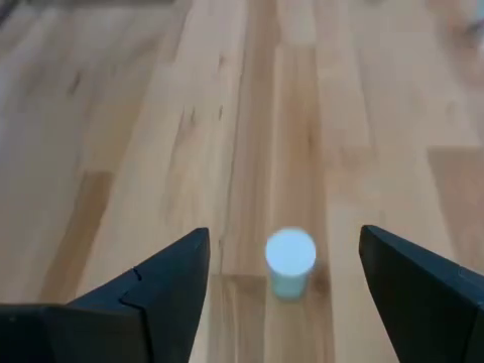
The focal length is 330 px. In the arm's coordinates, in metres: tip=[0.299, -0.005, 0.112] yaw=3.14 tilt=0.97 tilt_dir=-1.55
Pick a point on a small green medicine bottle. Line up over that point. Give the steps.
Small green medicine bottle: pixel (290, 264)
Where the gripper would land: (278, 323)
Offset right in the image ≈ 0.006 m
Offset up in the image ≈ 0.015 m
Image right, in the arm's axes = (cos(yaw), sin(yaw)) = (cos(3.14), sin(3.14)) = (-1.000, 0.002)
Image up, in the arm's axes = (-sin(yaw), cos(yaw)) = (-0.002, -1.000)
Move = offset right × image right + offset up × image up = 0.006 × (-1.000, 0.002) + 0.015 × (-0.002, -1.000) = (-0.006, -0.015) m
Target = tip + move = (0.299, -0.005) + (-0.006, -0.015) = (0.293, -0.020) m
Length of the move = √((-0.006)² + (-0.015)²) = 0.016 m
Lined up before the move (within 0.02 m)? 0.016 < 0.02, so yes
